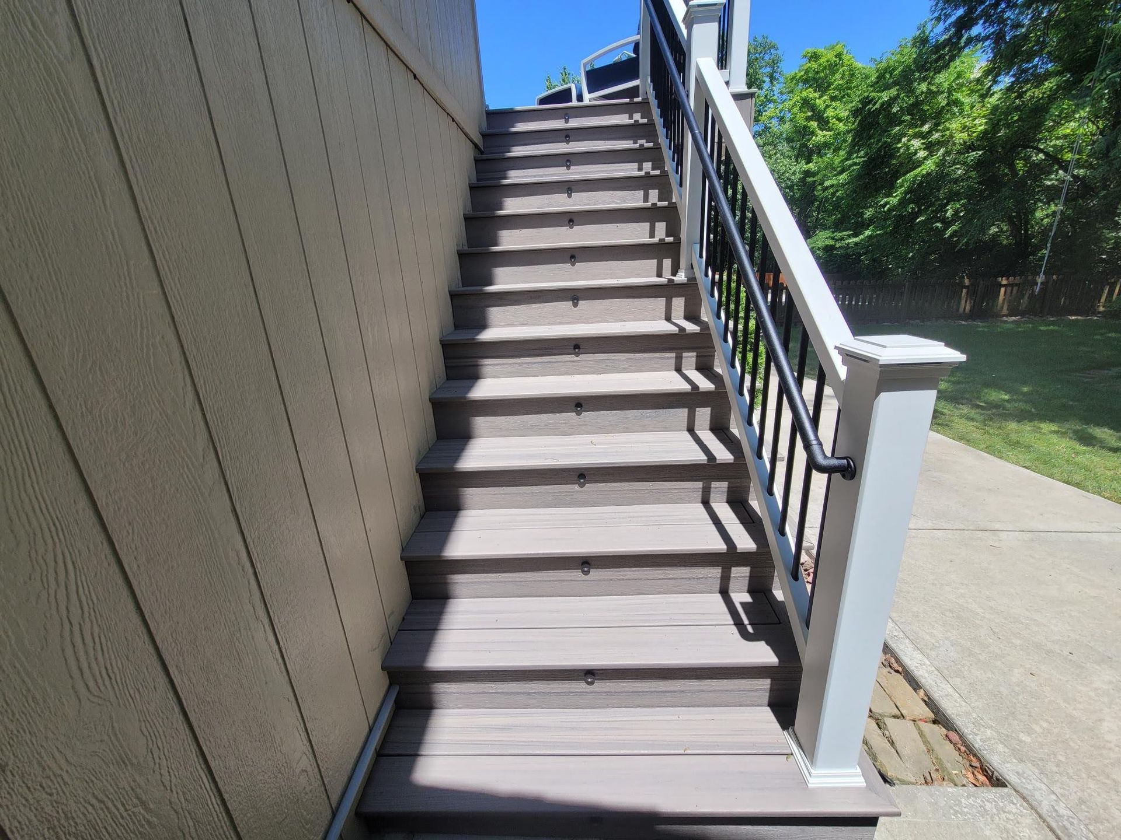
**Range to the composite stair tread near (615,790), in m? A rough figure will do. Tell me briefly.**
About 1.20 m from the camera.

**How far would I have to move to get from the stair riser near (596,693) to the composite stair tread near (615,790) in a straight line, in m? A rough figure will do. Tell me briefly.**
The distance is about 0.21 m.

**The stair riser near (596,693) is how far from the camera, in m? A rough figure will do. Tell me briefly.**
1.36 m, roughly.

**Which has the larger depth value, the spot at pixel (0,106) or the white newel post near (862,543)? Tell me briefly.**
The white newel post near (862,543) is the more distant one.

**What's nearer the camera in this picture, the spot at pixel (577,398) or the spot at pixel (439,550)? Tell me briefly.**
The spot at pixel (439,550) is closer to the camera.

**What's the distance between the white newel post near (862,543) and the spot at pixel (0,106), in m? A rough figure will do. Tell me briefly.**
That's roughly 1.37 m.

